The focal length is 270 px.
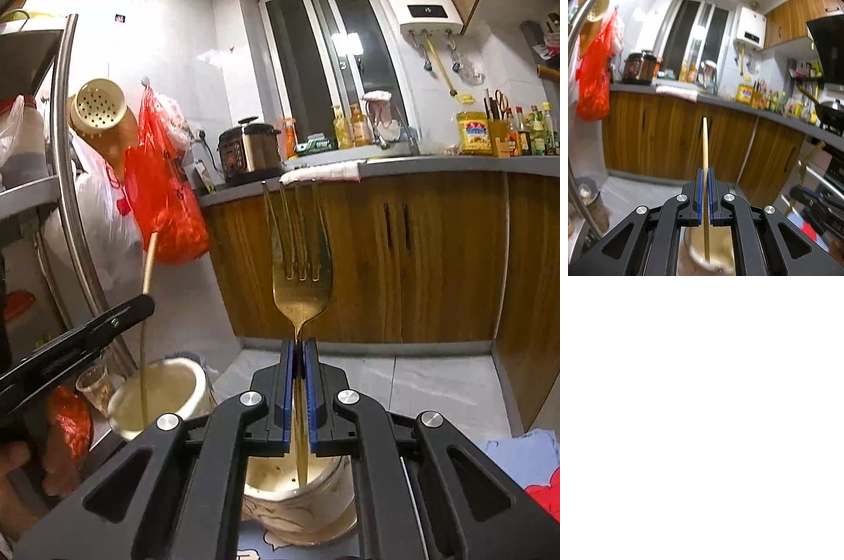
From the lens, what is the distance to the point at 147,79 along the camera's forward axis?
2.468 ft

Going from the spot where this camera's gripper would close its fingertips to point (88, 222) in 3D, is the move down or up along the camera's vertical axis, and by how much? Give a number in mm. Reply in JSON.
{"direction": "up", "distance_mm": 163}

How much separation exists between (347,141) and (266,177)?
21.30 inches

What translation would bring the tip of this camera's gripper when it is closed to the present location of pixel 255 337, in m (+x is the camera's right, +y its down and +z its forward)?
(-0.131, 0.242, 1.144)

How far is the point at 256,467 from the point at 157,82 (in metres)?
1.296

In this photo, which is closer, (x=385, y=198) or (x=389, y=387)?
(x=385, y=198)

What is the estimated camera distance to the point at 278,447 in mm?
68

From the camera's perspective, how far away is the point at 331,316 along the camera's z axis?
104.6cm

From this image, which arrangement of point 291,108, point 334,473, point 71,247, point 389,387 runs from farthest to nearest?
point 291,108 > point 389,387 > point 71,247 > point 334,473

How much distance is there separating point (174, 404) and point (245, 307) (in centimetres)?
102.3

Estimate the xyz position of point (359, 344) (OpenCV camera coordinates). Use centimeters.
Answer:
(33.1, 26.9, 104.9)

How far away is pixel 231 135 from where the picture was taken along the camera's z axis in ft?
3.270

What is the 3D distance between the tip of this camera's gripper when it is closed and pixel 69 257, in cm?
61.1

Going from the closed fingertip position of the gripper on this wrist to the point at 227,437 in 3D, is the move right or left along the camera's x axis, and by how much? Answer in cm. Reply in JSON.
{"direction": "left", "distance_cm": 2.4}

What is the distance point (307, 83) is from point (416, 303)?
139.1 centimetres

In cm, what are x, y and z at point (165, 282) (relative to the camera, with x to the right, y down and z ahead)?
(-43.4, 0.8, 94.1)

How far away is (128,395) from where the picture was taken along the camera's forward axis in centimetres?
16.8

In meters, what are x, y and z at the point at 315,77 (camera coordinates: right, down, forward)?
(0.193, -1.226, 1.253)

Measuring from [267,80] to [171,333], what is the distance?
1.480 meters

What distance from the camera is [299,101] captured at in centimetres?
135.4

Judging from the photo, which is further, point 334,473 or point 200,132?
point 200,132

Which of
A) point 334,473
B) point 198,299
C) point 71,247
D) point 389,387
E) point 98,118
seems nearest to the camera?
point 334,473

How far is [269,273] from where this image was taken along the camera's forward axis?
3.532 ft

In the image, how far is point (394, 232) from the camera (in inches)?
31.97

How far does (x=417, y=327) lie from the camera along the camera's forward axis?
0.909 metres

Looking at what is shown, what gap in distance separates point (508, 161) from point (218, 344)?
1.344m

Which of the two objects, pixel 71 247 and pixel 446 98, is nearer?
pixel 71 247
